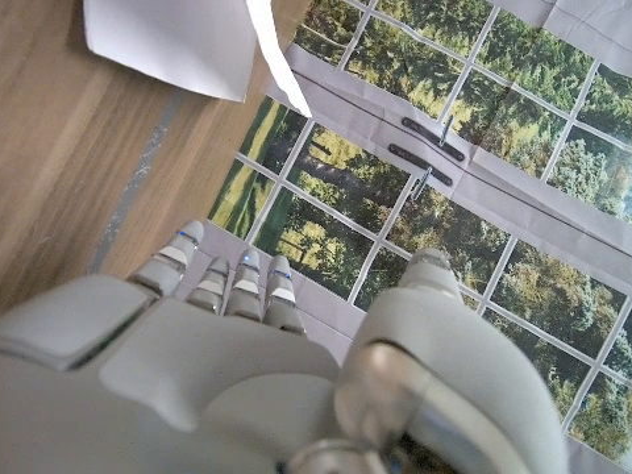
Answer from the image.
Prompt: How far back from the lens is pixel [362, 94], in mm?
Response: 533 millimetres

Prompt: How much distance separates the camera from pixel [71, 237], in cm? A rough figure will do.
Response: 17 centimetres

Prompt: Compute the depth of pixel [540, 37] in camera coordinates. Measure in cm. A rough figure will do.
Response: 57 centimetres

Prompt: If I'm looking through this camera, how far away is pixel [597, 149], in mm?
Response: 551 millimetres

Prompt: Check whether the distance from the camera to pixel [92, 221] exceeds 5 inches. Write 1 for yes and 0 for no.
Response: 1

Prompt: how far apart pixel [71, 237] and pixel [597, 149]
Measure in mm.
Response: 749 millimetres

